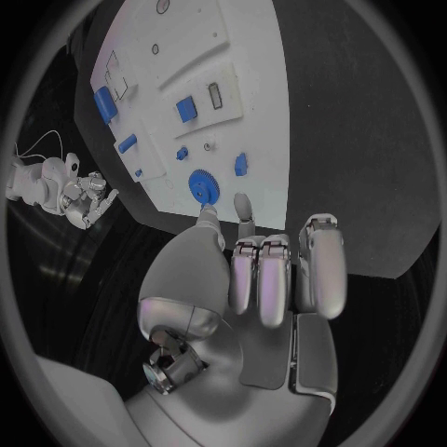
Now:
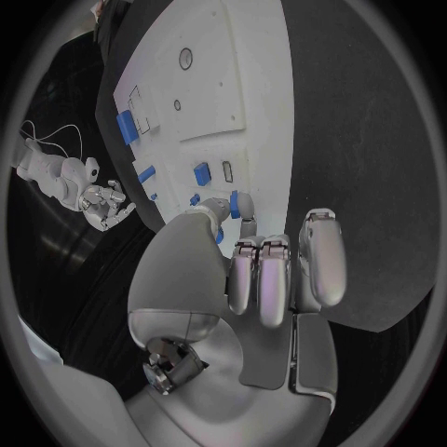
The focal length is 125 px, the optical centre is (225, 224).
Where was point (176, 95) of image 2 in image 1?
[154, 40]
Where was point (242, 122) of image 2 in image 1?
[225, 36]
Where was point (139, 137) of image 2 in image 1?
[117, 110]
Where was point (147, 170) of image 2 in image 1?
[127, 140]
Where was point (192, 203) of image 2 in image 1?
[179, 156]
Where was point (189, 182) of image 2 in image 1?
[174, 132]
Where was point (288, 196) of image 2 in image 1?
[287, 105]
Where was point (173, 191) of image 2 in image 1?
[158, 156]
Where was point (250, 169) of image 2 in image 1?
[240, 87]
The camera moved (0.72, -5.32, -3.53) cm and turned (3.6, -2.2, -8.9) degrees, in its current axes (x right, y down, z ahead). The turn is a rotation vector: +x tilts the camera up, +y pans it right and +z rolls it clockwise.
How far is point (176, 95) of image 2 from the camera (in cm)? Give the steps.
Match in image 1: (154, 40)
Lens distortion: too large to triangulate
Estimated depth: about 12.1 cm
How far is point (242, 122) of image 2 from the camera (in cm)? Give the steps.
Match in image 1: (225, 36)
Lens distortion: too large to triangulate
Estimated depth: about 10.9 cm
